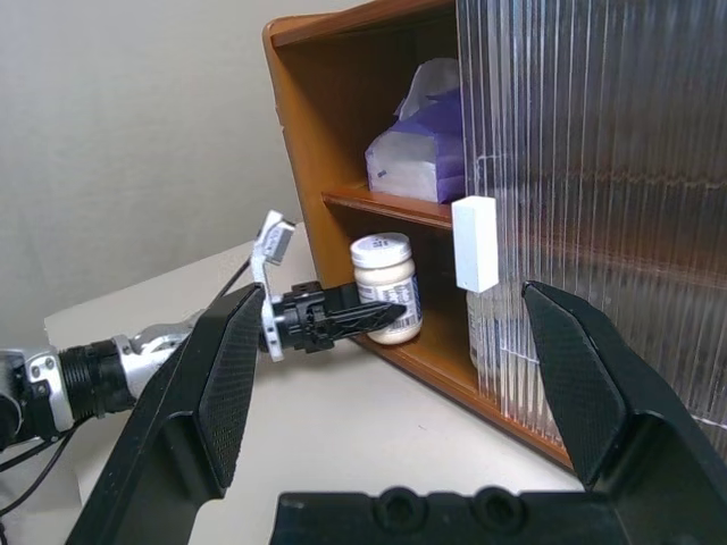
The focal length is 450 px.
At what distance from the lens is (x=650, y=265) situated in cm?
20.4

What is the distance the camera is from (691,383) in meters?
0.210

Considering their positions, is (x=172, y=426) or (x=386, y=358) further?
(x=386, y=358)

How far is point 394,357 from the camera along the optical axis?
1.324ft

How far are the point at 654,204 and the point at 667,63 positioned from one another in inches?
2.23

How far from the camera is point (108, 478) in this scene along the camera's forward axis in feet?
0.200

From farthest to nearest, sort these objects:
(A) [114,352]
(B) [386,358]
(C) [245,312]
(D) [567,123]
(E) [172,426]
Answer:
(B) [386,358]
(A) [114,352]
(D) [567,123]
(C) [245,312]
(E) [172,426]

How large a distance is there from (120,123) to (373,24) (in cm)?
82.8

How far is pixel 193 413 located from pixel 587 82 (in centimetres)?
20.6

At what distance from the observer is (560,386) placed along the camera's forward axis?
0.297 ft

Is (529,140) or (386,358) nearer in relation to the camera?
(529,140)

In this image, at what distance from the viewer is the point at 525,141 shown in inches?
8.94

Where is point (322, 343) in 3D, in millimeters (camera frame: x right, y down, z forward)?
(-30, 62, 384)

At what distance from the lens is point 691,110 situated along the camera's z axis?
171 millimetres

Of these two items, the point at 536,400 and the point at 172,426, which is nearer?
the point at 172,426

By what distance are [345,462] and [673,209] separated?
0.264 metres

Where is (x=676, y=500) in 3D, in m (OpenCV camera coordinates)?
(0.045, 0.033, 0.063)

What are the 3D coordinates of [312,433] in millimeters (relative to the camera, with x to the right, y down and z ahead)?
(-36, 131, 363)

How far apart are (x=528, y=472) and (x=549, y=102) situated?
0.233 meters

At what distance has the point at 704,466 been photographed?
60mm

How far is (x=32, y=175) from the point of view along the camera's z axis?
34.72 inches

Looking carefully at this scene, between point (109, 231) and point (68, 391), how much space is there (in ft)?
2.583

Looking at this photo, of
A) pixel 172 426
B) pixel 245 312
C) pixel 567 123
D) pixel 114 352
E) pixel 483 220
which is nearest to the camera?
pixel 172 426
